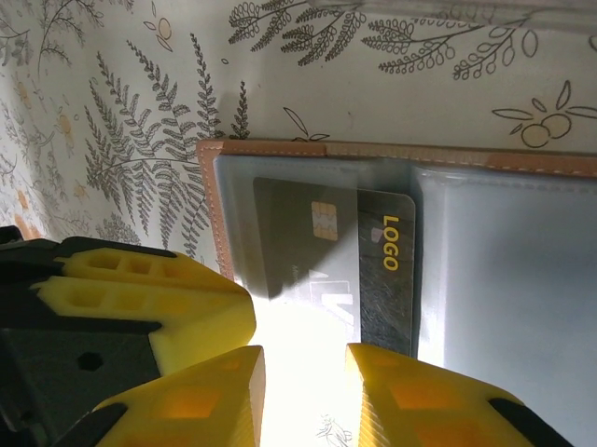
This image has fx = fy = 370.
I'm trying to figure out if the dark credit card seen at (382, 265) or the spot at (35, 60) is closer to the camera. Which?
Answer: the dark credit card seen at (382, 265)
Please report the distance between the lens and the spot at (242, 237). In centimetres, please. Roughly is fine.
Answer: about 14 cm
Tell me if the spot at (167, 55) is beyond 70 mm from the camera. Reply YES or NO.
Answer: YES
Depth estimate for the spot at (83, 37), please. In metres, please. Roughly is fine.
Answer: about 0.17 m
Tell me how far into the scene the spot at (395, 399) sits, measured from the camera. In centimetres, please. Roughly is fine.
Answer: about 7 cm
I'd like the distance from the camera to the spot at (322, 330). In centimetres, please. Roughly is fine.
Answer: about 13 cm
